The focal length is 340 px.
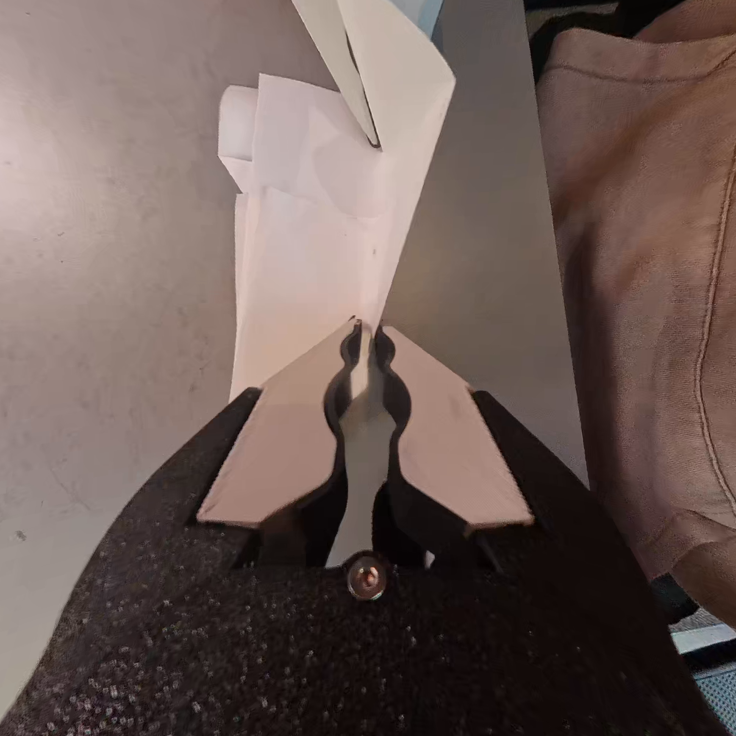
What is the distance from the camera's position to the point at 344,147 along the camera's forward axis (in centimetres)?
15.9

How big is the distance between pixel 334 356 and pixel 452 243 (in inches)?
3.55

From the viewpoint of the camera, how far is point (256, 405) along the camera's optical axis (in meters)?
0.092

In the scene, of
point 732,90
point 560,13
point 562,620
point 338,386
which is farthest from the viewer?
point 560,13

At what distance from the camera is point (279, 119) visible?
6.21 inches

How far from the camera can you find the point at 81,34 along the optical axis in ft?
0.509

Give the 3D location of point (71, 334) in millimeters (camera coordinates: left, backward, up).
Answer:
(135, -157, 15)

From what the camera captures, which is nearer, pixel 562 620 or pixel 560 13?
pixel 562 620

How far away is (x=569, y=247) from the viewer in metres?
0.190

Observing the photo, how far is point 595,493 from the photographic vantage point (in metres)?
0.194

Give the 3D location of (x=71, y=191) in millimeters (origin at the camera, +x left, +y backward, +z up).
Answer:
(135, -156, 81)

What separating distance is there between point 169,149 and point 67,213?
0.179 feet

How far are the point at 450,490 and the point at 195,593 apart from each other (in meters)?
0.047

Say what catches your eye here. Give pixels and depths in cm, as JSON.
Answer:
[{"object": "grey table", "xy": [76, 219], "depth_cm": 15.7}]

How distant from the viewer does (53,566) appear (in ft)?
0.519

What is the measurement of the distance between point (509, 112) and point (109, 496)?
25.8cm

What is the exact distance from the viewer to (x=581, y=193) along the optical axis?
7.38 inches

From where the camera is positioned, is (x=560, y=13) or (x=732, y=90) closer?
(x=732, y=90)
